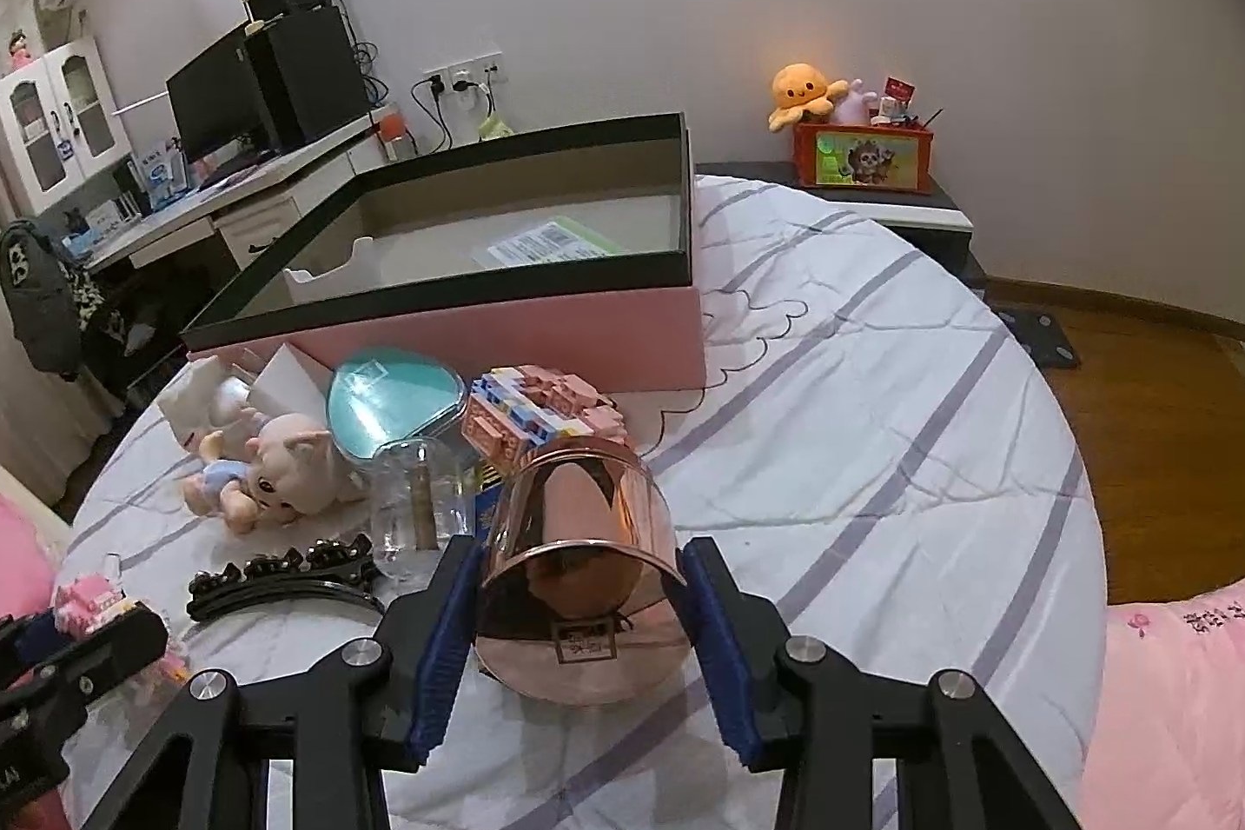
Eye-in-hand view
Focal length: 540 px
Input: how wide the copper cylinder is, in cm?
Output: 4 cm
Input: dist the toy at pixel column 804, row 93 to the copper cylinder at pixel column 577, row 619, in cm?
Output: 125 cm
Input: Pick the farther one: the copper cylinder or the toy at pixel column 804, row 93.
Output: the toy
